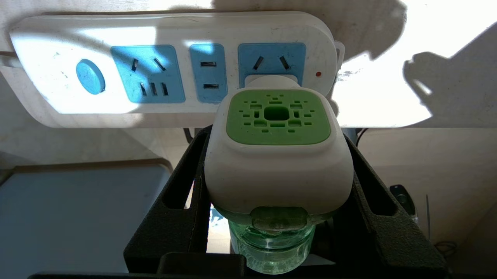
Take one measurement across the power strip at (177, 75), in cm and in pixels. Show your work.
Actual span ~ 5.1 cm
Endpoints: (176, 14), (178, 112)
Span in the image = sqrt((178 - 176)**2 + (112 - 14)**2) = 98 px
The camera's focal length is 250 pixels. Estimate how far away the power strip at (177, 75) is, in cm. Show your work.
Depth = focal length * actual span / span in the image = 250 * 5.1 / 98 = 13.0 cm
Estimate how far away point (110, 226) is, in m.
1.046
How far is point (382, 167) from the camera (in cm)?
125.9
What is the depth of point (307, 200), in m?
0.079
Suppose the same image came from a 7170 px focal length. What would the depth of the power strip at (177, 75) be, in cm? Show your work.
Depth = focal length * actual span / span in the image = 7170 * 5.1 / 98 = 373.1 cm
